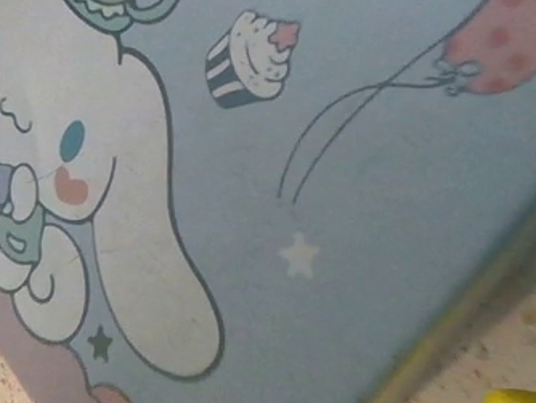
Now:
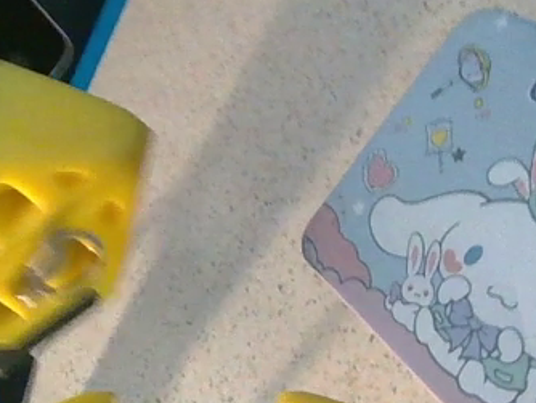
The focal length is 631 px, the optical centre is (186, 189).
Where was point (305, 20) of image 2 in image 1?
out of view
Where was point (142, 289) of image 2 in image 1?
out of view
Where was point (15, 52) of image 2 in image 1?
out of view
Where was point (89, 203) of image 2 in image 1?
out of view
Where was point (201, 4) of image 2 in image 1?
out of view
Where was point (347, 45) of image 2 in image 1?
out of view
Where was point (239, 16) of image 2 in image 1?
out of view
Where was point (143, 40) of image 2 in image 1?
out of view
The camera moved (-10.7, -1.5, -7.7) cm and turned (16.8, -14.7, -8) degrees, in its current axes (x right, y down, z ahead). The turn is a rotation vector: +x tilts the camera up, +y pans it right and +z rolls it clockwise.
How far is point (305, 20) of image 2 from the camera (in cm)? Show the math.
Match in image 1: out of view, so can't triangulate
Depth by eye: about 46.0 cm
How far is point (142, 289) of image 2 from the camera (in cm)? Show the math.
Match in image 1: out of view, so can't triangulate
Depth by eye: about 49.3 cm
